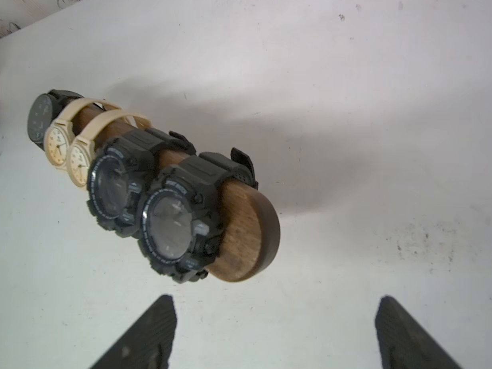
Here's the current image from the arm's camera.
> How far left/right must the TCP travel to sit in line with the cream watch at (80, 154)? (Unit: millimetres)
Best guess: 141 millimetres to the left.
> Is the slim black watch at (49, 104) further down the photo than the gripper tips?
No.
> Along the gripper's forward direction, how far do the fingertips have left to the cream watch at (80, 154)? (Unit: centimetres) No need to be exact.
11 centimetres more.
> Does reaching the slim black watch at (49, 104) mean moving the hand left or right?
Going by the photo, left.
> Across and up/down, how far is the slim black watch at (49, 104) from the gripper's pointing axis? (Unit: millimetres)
It's 192 millimetres to the left and 24 millimetres up.
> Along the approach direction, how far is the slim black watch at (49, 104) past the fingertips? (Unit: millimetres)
I'd say 161 millimetres.
